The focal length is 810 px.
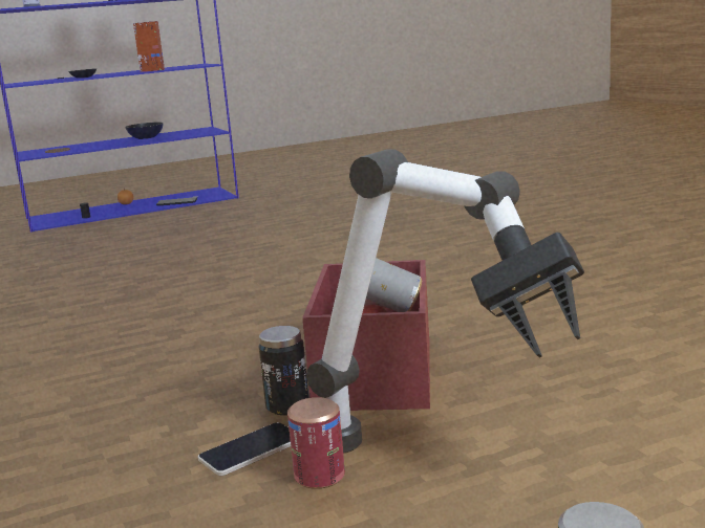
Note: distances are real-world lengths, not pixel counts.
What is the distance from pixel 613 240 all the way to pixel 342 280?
1.302m

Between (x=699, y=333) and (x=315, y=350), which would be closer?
(x=315, y=350)

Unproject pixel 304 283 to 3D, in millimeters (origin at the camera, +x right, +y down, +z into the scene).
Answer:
(-121, 49, 2066)

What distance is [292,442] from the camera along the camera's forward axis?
114.8cm

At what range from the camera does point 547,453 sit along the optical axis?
120.3cm

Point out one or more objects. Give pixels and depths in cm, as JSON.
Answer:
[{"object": "can", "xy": [316, 442], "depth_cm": 112.6}, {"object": "phone", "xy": [247, 449], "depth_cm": 125.4}, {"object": "jar", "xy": [282, 368], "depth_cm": 134.3}]

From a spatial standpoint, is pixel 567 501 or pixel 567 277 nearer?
pixel 567 277

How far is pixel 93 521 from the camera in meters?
1.110

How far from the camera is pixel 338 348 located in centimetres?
118.9

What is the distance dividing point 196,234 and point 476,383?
1.453 m

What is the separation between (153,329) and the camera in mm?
1822

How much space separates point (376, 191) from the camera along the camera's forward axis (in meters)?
1.052

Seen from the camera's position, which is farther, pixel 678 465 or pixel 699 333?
pixel 699 333

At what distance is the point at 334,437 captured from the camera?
44.76 inches

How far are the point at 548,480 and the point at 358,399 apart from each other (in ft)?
1.171

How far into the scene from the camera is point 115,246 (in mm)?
2578

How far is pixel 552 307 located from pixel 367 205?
825 millimetres

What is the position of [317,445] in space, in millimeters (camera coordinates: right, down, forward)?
(-49, 252, 1127)
